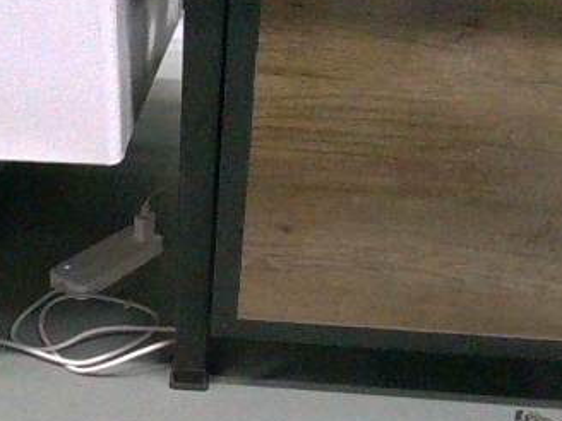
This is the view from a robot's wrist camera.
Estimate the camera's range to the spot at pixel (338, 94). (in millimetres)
728 mm

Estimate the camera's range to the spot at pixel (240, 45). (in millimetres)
692 mm

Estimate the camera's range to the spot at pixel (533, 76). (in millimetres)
728 mm

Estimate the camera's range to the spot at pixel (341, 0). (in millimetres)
688 mm

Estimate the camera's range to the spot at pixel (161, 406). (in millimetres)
861 mm

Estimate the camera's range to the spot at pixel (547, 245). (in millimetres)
816 mm

